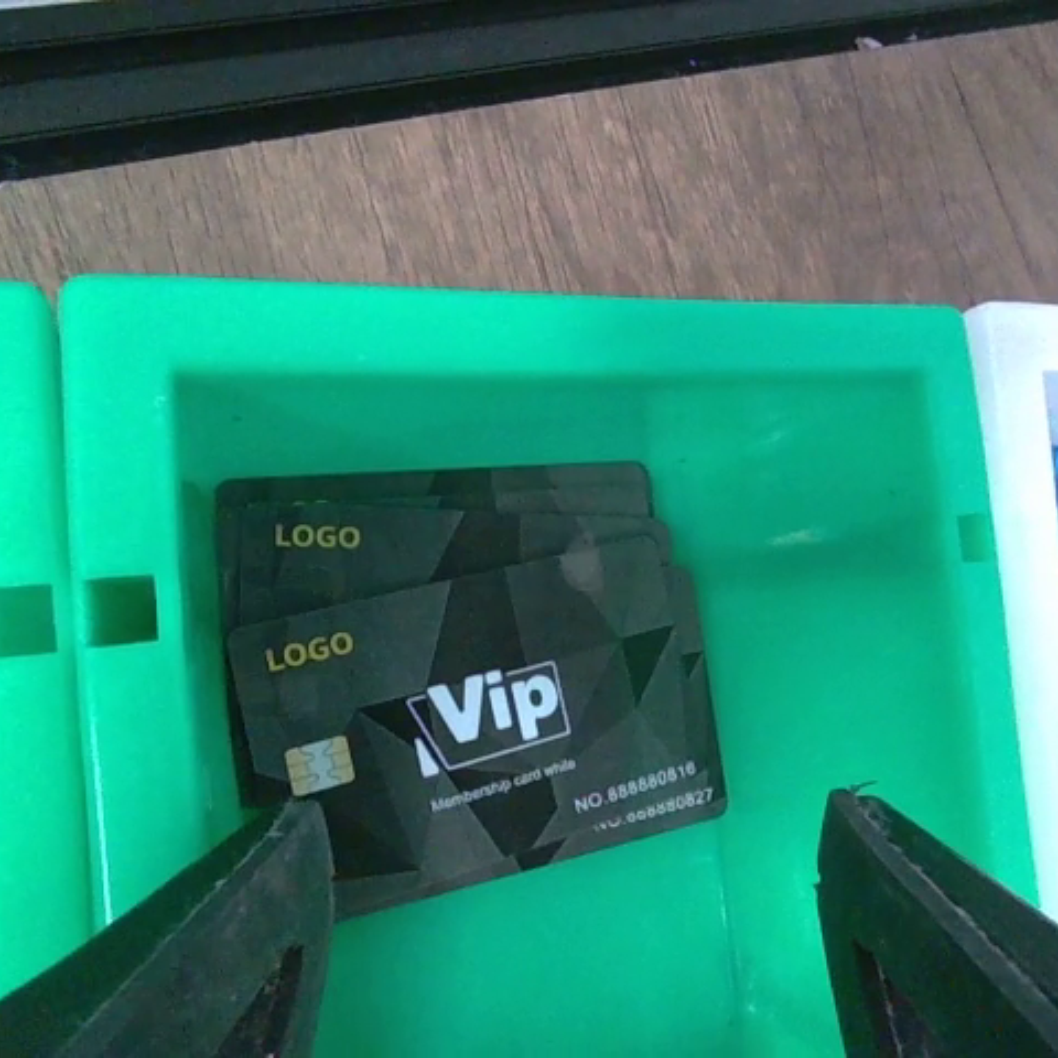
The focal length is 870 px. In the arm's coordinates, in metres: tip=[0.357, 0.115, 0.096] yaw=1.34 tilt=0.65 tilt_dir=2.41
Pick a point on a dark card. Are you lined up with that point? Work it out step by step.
Dark card: pixel (466, 721)
Going straight down, the gripper lands at: (445, 766)
Error right in the image ~ 0.004 m
Error up in the image ~ 0.008 m
Image right, in the arm's axes = (cos(yaw), sin(yaw)) = (cos(1.34), sin(1.34)) = (0.229, 0.973)
Image up, in the arm's axes = (-sin(yaw), cos(yaw)) = (-0.973, 0.229)
Move = error right * image right + error up * image up = 0.004 * (0.229, 0.973) + 0.008 * (-0.973, 0.229) = (-0.007, 0.006) m
New position = tip + move = (0.357, 0.115) + (-0.007, 0.006) = (0.350, 0.121) m
Length of the move = sqrt((-0.007)**2 + 0.006**2) = 0.009 m
Lined up (within 0.02 m)? 0.009 < 0.02, so yes
